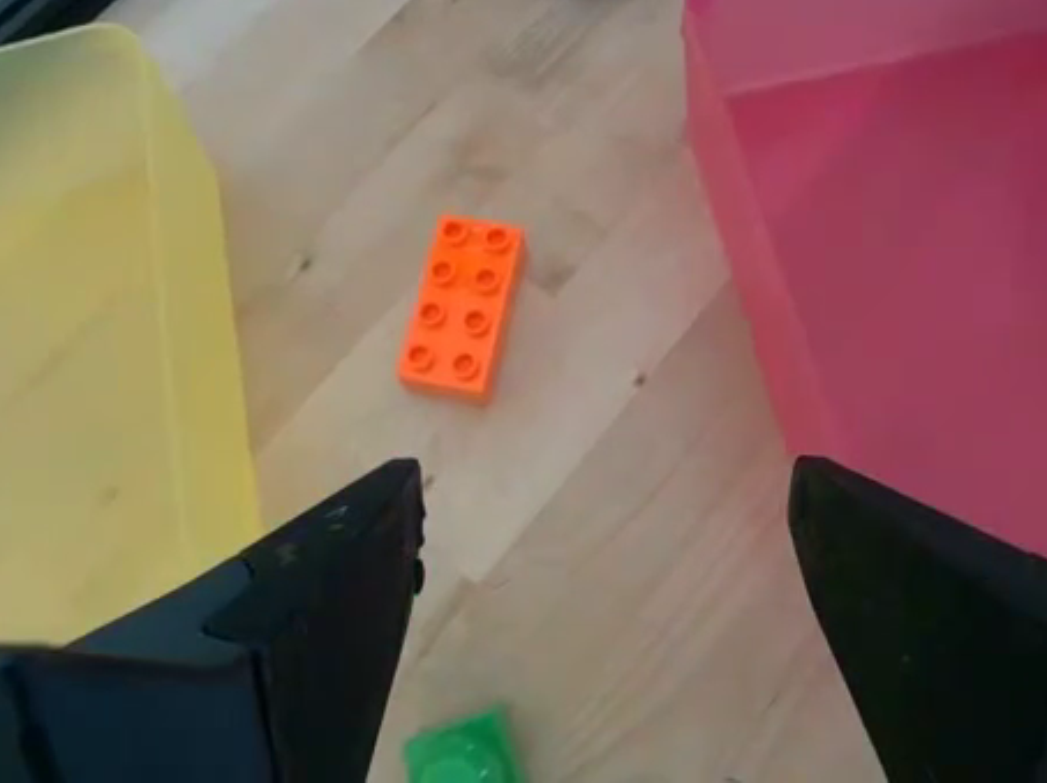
**Question:** Would a gripper entering from the right border of the photo reach the yellow tray at (24, 490) sooner than one entering from the left border?
1) no
2) yes
**Answer:** 1

**Question:** Suppose a haze effect is added that grows stronger toward the top of the picture; which of the orange block at (461, 317) or the green block at (474, 747) looks hazier?
1) the orange block
2) the green block
**Answer:** 1

**Question:** Hit the yellow tray at (24, 490) from its right side, as seen in the image: would it move toward the picture's middle?
1) yes
2) no
**Answer:** 2

